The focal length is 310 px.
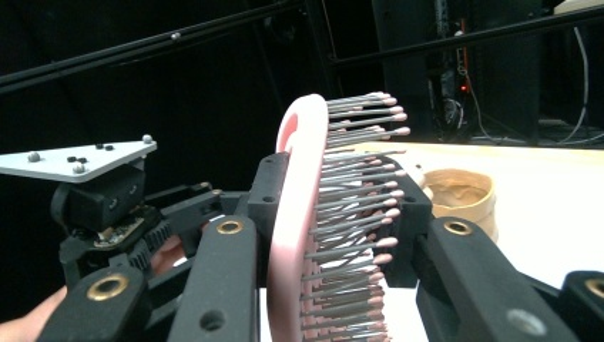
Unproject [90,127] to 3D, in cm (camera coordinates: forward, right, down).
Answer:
(99.7, -68.4, -14.0)

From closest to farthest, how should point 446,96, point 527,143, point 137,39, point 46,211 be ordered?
point 46,211, point 137,39, point 527,143, point 446,96

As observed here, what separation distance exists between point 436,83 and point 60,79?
1.843 m

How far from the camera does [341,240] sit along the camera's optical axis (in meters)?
0.088

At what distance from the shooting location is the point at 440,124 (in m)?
1.924

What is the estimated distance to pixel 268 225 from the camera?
0.080m

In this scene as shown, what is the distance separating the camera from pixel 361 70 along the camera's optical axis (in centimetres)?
151.1

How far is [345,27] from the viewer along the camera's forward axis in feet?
4.727

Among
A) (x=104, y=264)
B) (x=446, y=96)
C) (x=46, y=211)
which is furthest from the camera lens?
(x=446, y=96)

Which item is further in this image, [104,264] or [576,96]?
[576,96]

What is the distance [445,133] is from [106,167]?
80.60 inches

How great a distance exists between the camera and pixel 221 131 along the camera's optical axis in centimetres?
132.3

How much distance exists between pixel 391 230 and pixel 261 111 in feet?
4.611

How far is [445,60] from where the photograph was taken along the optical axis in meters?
1.891

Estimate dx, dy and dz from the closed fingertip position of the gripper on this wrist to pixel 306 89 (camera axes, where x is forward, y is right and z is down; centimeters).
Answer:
(148.4, 2.0, -42.8)

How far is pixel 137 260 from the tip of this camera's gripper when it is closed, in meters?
0.142

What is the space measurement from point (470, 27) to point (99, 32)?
1.788 meters

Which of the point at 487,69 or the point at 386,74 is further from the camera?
the point at 487,69

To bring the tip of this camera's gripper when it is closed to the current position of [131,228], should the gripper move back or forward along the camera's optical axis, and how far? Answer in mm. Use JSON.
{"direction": "forward", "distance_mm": 91}

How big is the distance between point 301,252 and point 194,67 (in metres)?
1.278

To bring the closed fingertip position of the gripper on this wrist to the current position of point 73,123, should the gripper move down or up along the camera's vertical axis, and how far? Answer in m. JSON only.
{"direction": "up", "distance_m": 0.156}

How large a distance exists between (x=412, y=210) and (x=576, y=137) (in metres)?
2.001

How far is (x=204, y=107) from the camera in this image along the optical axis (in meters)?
1.256

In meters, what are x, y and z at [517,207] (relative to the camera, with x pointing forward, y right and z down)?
(0.346, 0.244, 0.041)

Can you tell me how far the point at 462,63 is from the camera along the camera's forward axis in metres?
1.867

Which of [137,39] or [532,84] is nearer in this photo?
[137,39]

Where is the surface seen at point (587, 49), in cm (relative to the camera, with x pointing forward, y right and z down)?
(128.0, 118.8, -50.5)
